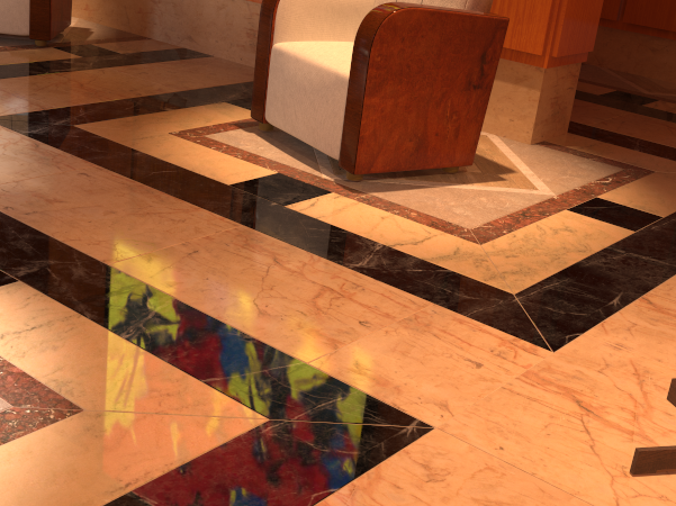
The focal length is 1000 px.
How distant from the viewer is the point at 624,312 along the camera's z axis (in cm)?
260

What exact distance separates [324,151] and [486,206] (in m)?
0.59

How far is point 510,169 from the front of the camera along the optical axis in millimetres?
3755

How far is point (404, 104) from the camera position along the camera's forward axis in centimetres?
331

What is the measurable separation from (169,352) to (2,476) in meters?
0.53

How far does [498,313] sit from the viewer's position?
2.50 m

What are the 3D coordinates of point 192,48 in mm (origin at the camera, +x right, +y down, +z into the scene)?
(-767, -1079, 5218)

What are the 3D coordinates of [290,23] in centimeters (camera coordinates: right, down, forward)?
(-18, -85, 367)

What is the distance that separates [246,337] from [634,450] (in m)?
0.83

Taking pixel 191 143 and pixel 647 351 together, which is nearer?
pixel 647 351

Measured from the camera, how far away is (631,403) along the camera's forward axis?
2.15 meters

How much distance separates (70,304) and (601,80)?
13.8 ft

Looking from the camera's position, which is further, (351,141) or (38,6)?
(38,6)

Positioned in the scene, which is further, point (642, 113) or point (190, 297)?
point (642, 113)

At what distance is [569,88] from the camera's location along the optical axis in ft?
14.0

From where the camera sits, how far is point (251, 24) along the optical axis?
16.2 feet

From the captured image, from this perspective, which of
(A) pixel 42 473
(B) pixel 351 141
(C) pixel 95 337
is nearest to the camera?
(A) pixel 42 473

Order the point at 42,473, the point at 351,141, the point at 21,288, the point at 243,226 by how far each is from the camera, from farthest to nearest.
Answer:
the point at 351,141 > the point at 243,226 > the point at 21,288 > the point at 42,473

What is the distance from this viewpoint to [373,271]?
2656 mm

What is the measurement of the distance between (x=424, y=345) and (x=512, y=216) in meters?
1.07

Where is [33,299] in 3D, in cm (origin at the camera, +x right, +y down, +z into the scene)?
(-70, 11, 225)

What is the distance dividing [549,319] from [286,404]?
2.74 feet

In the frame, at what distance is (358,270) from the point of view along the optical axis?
104 inches
